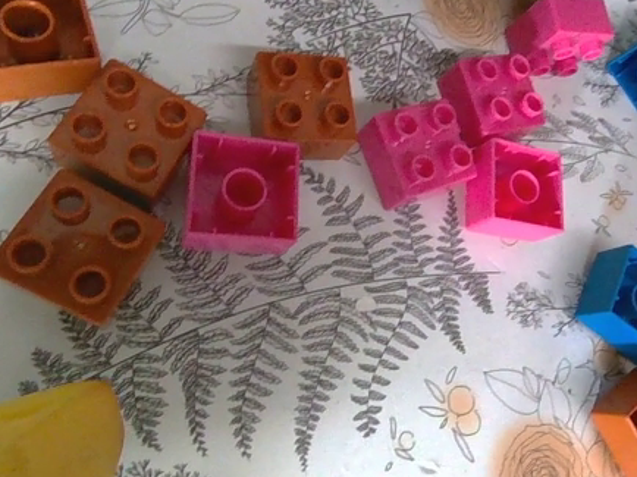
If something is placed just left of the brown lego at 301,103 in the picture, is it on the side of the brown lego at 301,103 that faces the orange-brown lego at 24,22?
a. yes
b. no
a
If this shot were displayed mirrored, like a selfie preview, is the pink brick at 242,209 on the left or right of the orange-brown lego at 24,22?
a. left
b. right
a
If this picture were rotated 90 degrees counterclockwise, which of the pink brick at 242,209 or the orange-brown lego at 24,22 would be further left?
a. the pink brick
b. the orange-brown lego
b
